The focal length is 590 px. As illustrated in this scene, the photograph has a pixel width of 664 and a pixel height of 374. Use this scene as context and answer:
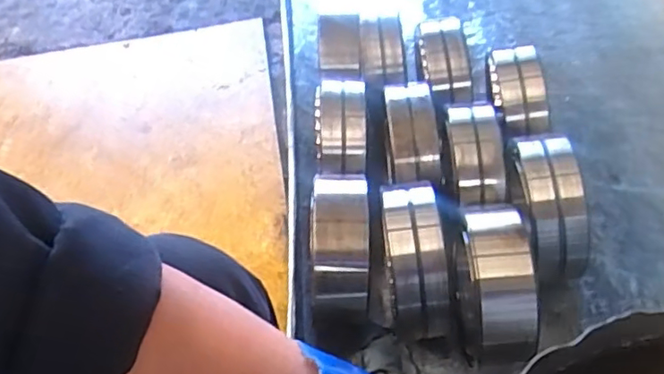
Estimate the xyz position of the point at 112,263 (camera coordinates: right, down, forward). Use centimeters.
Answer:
(-10.6, 3.7, 29.5)

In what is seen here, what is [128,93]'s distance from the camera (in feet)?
4.084

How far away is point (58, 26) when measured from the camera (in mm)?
1440

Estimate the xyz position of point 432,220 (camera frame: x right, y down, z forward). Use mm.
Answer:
(109, 36, 630)

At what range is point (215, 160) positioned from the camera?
3.491ft

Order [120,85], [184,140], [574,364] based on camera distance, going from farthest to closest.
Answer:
[120,85] > [184,140] > [574,364]

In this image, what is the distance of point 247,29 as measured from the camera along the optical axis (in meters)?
1.318

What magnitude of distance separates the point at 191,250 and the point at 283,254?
0.528 m

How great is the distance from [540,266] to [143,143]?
0.775 meters

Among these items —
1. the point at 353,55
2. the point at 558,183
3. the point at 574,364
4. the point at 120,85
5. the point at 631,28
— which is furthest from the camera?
the point at 120,85

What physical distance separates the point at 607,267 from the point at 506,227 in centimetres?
20.3

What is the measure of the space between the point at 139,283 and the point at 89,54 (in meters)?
1.183

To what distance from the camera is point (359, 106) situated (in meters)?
0.740

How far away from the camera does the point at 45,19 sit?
1473 mm

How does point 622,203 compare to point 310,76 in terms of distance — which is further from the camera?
point 310,76

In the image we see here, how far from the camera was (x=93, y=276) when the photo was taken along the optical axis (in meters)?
0.287

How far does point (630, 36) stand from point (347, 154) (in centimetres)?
55.1

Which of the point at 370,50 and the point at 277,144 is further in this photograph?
the point at 277,144

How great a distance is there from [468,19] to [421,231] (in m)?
0.583

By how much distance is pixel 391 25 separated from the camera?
81.5cm

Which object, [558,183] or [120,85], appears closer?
[558,183]

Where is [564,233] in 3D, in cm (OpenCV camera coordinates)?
(26.1, 5.3, 64.4)

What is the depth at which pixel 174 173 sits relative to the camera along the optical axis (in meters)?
1.090
